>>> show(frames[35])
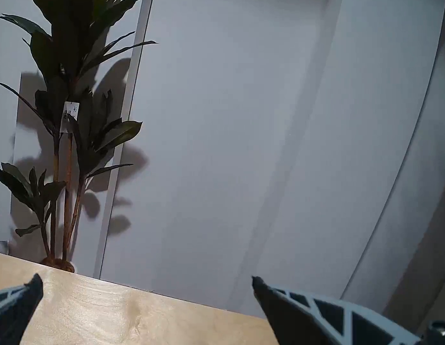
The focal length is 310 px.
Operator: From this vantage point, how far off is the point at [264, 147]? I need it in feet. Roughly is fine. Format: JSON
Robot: {"estimate_ft": 5}
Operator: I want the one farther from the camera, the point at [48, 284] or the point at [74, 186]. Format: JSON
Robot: {"estimate": "point at [74, 186]"}
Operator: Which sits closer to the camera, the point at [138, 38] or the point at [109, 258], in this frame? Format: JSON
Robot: {"estimate": "point at [138, 38]"}
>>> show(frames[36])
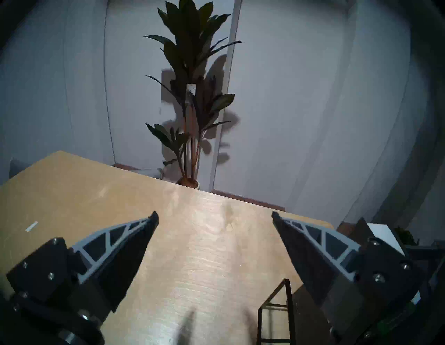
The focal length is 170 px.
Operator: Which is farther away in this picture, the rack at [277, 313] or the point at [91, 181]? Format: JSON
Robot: {"estimate": "point at [91, 181]"}
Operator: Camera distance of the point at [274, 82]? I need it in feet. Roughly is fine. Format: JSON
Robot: {"estimate_ft": 4}
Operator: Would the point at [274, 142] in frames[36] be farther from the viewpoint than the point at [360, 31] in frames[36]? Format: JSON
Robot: {"estimate": true}
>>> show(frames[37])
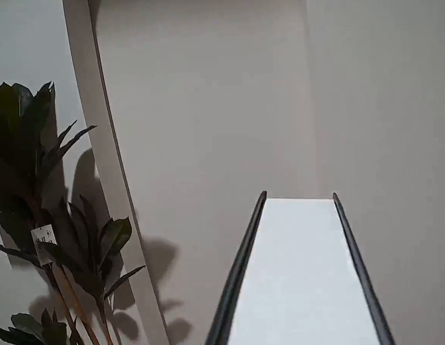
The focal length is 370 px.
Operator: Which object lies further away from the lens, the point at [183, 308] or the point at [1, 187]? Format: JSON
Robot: {"estimate": "point at [183, 308]"}
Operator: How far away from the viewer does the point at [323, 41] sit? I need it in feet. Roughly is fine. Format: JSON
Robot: {"estimate_ft": 4}
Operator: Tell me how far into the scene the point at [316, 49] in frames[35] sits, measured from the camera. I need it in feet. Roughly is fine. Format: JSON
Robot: {"estimate_ft": 5}
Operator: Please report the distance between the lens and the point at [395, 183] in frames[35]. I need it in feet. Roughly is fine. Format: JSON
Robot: {"estimate_ft": 6}
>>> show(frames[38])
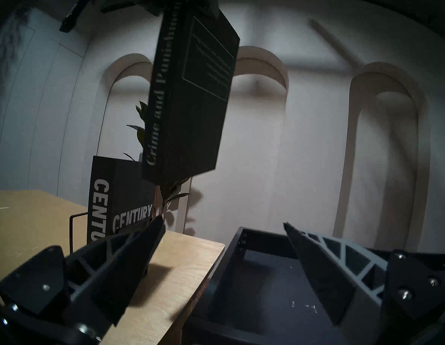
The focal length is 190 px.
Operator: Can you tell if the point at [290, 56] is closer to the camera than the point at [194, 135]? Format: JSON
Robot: {"estimate": false}
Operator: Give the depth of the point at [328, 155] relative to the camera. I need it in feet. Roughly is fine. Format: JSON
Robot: {"estimate_ft": 4}
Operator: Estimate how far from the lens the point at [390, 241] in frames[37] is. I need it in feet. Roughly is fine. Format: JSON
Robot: {"estimate_ft": 4}
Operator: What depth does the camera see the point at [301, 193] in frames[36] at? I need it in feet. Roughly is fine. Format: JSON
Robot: {"estimate_ft": 5}
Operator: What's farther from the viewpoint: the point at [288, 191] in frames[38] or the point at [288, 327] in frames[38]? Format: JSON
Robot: {"estimate": "point at [288, 191] in frames[38]"}
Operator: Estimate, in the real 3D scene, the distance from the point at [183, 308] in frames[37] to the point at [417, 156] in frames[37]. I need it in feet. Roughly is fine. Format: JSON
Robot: {"estimate_ft": 4}
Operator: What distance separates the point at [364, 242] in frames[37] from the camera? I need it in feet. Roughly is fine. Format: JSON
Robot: {"estimate_ft": 4}
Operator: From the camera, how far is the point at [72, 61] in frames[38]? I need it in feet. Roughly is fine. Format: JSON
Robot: {"estimate_ft": 6}
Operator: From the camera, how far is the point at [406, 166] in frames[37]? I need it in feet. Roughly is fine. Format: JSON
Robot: {"estimate_ft": 4}
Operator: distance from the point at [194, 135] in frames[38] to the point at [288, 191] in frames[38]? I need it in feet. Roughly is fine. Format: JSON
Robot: {"estimate_ft": 4}
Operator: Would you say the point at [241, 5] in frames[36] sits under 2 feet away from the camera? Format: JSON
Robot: {"estimate": false}
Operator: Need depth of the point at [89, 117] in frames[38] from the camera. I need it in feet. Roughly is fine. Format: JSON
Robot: {"estimate_ft": 6}
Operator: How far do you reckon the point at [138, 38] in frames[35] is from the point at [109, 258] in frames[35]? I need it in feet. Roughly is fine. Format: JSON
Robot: {"estimate_ft": 4}
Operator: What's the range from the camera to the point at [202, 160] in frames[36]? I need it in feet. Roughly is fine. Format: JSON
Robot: {"estimate_ft": 5}
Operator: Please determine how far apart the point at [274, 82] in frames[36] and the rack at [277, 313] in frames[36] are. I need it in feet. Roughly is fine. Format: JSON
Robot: {"estimate_ft": 5}
